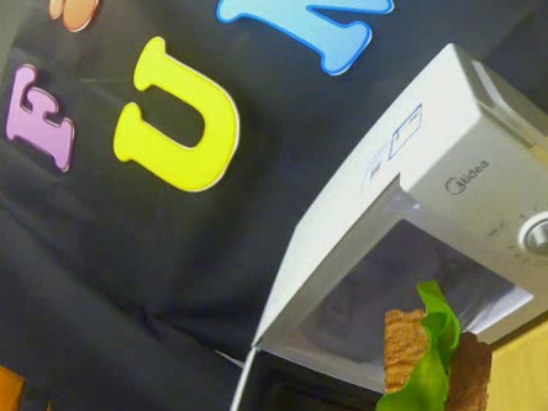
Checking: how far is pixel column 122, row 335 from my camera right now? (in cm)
106.4
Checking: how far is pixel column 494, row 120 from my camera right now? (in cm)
21.4
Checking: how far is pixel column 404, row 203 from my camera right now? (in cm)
28.8
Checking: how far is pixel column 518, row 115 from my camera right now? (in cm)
25.8
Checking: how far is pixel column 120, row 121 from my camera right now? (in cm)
80.3
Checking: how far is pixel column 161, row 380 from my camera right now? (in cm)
102.9
